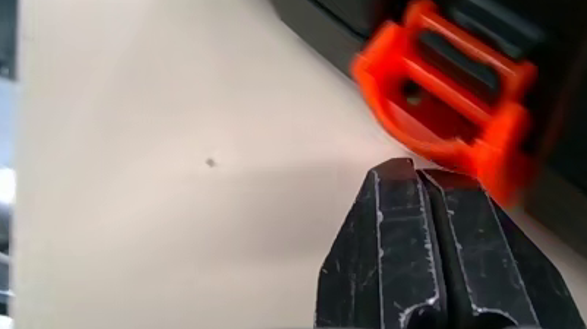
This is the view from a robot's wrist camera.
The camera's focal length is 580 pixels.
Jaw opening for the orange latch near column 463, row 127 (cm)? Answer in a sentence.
The true width of the orange latch near column 463, row 127 is 2.1cm.
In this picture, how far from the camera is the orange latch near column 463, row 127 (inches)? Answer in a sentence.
Relative to the camera, the orange latch near column 463, row 127 sits at a depth of 3.8in.
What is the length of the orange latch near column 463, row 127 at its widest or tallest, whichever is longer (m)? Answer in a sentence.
Taking its longest dimension, the orange latch near column 463, row 127 measures about 0.031m.
